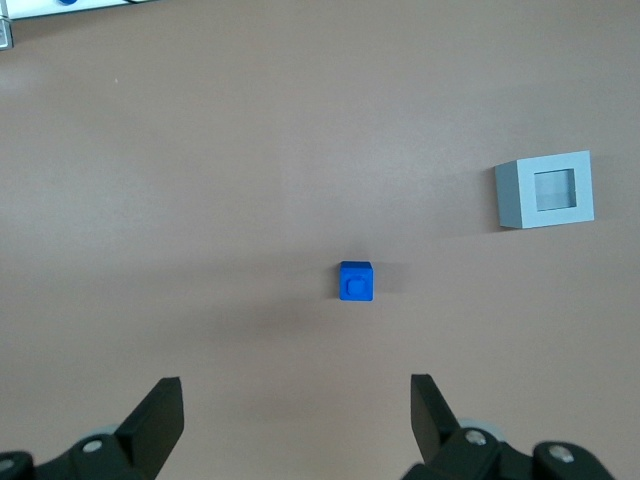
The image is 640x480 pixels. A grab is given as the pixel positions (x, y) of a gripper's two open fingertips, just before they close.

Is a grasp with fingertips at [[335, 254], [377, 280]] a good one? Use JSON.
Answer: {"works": false, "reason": "slips"}

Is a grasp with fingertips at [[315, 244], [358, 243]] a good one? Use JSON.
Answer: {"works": false, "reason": "misses"}

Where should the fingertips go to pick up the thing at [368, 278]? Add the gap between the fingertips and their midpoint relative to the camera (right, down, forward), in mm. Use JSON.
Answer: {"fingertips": [[334, 280], [379, 281]], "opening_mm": 66, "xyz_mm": [47, 58, 561]}

